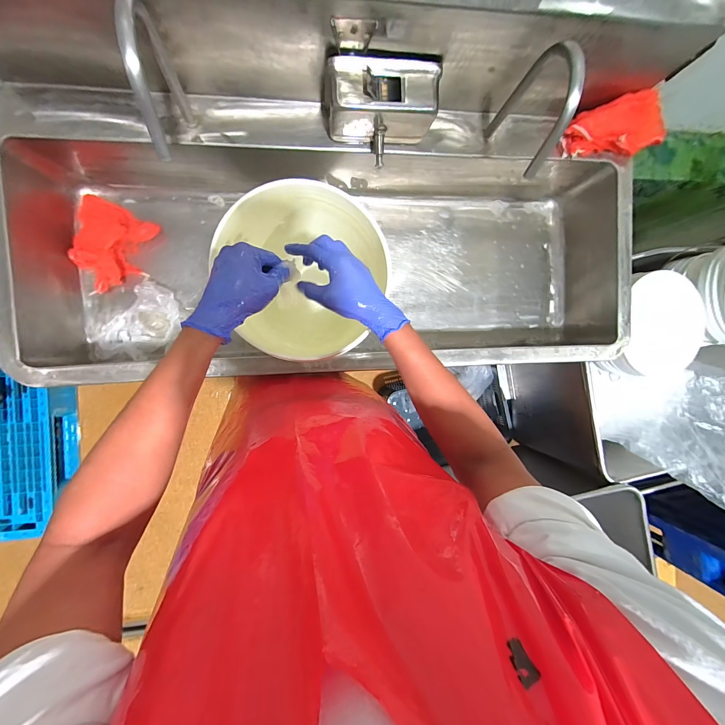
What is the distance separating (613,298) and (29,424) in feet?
6.737

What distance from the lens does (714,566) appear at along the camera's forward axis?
1137mm

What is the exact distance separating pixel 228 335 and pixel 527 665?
376 millimetres

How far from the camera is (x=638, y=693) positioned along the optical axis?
0.149m

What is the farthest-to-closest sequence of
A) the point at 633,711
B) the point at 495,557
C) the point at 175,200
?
the point at 175,200, the point at 495,557, the point at 633,711

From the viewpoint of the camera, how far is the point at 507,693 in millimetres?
154

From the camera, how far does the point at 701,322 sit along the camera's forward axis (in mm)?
878

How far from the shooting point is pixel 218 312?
36.1 centimetres

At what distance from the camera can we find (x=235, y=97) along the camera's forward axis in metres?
0.601

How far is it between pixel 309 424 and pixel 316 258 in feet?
0.759

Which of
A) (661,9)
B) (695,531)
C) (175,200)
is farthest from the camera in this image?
(695,531)

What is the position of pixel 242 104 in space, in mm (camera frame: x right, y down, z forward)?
(-238, -513, 610)

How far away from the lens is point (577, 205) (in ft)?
2.810

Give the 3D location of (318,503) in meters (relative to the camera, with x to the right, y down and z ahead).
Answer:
(-0.037, 0.118, 0.257)

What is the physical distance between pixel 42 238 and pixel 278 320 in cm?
50.8

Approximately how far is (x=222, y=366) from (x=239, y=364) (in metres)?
0.035

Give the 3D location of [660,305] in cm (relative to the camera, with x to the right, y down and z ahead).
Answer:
(96.8, -18.6, 99.8)

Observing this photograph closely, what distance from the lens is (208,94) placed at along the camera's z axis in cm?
59.0

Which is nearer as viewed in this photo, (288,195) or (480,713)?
(480,713)

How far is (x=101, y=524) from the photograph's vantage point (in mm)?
287

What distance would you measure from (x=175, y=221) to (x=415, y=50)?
0.624 meters

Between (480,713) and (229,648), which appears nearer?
(480,713)

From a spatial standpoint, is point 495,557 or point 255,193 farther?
point 255,193
